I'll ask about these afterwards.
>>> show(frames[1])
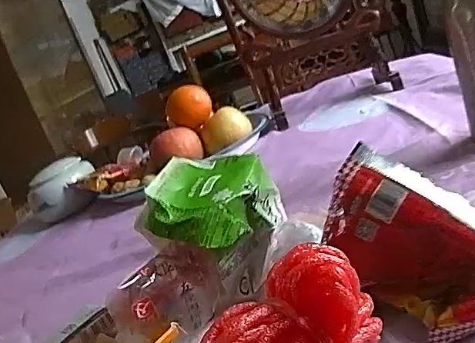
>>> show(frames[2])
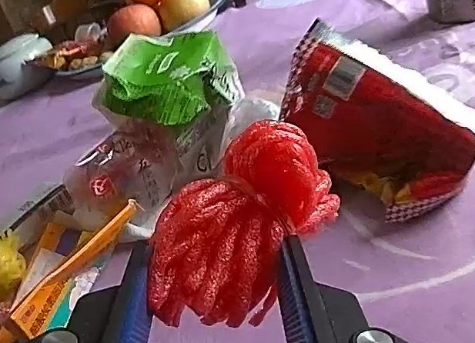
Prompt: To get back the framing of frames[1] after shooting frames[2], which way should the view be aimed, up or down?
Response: Up.

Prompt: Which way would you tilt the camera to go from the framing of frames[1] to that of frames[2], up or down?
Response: Down.

